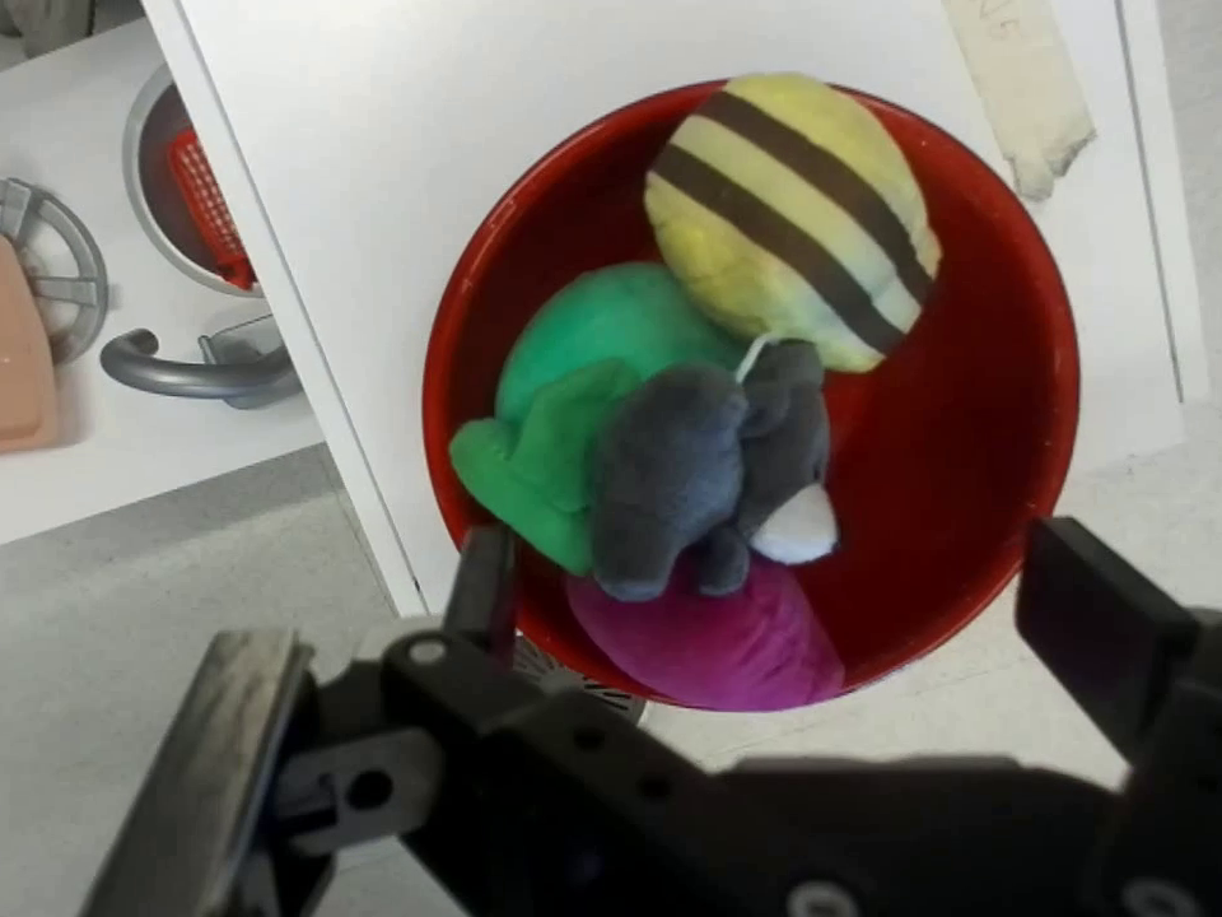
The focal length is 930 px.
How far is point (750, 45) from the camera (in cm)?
25.2
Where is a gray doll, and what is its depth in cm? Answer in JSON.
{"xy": [668, 470], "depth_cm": 18.9}
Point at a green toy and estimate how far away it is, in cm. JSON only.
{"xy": [606, 331], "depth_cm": 22.1}
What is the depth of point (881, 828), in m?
0.09
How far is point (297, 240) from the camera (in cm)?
27.5
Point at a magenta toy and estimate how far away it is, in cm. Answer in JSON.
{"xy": [726, 638], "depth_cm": 21.7}
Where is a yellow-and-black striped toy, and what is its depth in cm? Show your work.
Position in the image: (794, 218)
Edges: (714, 316), (885, 128)
Apparent size = sqrt((885 - 714)^2 + (316 - 128)^2) = 254 px
True size: about 4.9 cm
Depth = focal length * true size / apparent size = 930 * 4.9 / 254 = 17.9 cm
